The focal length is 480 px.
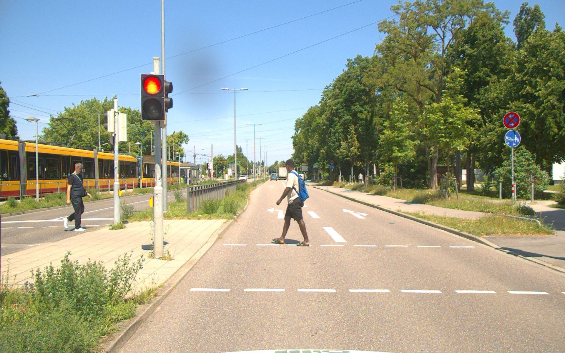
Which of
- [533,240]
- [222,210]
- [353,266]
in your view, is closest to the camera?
[353,266]

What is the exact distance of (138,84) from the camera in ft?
25.8

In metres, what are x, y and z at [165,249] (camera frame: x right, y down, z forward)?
(-2.14, 1.27, 8.34)

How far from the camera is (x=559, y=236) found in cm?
1089

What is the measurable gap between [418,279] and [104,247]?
5896 mm

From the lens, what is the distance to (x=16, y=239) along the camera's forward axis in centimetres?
1189

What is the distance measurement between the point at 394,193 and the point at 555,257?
818 inches

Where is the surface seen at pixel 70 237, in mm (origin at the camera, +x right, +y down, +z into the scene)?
(-5415, 1524, 11893)

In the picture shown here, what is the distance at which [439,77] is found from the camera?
3630 centimetres

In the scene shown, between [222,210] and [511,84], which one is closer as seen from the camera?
[222,210]

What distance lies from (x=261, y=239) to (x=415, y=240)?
363cm

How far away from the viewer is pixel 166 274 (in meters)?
6.90

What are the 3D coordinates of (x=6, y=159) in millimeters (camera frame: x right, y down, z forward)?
(-14950, -728, 25324)

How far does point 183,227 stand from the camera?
12.5m

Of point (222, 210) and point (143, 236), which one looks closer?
point (143, 236)

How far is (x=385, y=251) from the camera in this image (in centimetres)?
955

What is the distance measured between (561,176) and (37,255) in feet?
62.5

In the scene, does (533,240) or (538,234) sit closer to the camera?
(533,240)

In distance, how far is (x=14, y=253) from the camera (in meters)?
8.72

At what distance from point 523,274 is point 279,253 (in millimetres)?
4180

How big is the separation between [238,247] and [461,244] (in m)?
5.00

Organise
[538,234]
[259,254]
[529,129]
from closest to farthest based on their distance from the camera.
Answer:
1. [259,254]
2. [538,234]
3. [529,129]

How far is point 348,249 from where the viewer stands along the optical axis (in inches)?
383
